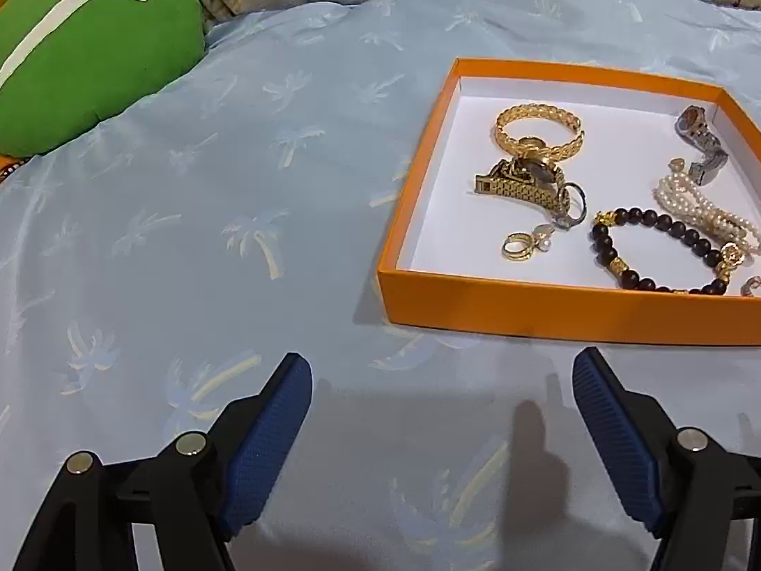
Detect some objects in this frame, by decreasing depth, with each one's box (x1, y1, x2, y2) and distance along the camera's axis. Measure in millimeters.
- gold bangle: [493, 104, 584, 162], 239 mm
- dark beaded bracelet: [591, 207, 743, 296], 173 mm

